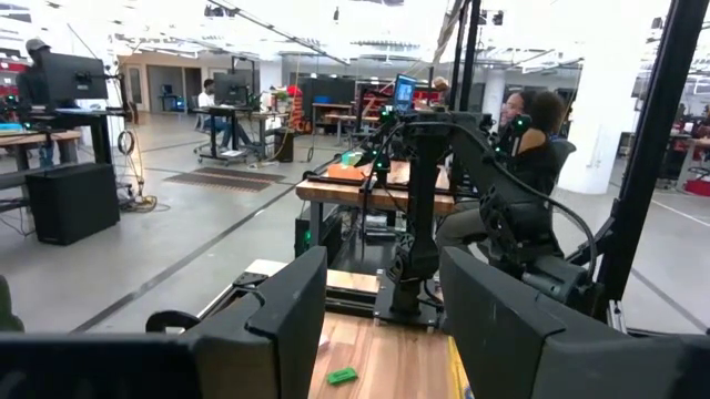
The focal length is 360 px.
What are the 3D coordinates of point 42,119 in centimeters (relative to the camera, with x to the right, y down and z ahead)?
(-279.5, -74.0, 315.6)

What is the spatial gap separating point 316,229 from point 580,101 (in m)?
4.498

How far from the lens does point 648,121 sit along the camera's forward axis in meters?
0.562

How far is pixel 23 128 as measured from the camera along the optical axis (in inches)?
123.08

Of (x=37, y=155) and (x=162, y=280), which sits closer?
(x=162, y=280)

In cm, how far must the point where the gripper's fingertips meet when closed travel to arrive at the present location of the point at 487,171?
49.2

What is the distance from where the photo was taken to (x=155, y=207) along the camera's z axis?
3.927 m

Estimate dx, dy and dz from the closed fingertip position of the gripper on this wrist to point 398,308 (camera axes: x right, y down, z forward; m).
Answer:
(0.076, 0.201, 0.632)

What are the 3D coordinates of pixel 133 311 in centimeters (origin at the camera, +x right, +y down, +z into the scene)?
(-135.2, 66.4, 215.3)

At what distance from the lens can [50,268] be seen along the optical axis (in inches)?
101.03

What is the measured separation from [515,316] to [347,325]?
2.299ft

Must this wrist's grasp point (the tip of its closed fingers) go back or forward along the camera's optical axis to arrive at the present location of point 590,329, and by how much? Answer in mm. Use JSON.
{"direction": "back", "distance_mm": 49}

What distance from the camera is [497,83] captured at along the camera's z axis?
4.972 metres

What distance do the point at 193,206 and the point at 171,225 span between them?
23.45 inches

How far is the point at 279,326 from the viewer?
0.062 m

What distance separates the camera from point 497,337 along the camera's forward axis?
73 millimetres

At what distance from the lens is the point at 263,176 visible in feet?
17.231

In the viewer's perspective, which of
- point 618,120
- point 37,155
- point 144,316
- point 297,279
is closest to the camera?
point 297,279

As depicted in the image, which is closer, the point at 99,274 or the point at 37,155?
the point at 99,274

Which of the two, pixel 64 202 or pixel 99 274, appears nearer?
pixel 99 274

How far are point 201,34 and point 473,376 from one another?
6.167 metres

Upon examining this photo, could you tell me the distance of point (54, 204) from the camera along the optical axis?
284.5 cm

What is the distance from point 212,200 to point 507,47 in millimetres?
4307

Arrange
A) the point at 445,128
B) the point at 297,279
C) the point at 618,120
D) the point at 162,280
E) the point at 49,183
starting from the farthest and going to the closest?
the point at 618,120 > the point at 49,183 > the point at 162,280 > the point at 445,128 > the point at 297,279

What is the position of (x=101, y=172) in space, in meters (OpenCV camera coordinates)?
(-2.317, -0.272, 3.223)

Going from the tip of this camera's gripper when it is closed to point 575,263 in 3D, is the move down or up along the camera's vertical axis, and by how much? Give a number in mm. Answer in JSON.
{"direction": "down", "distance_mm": 93}

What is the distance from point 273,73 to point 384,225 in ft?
11.585
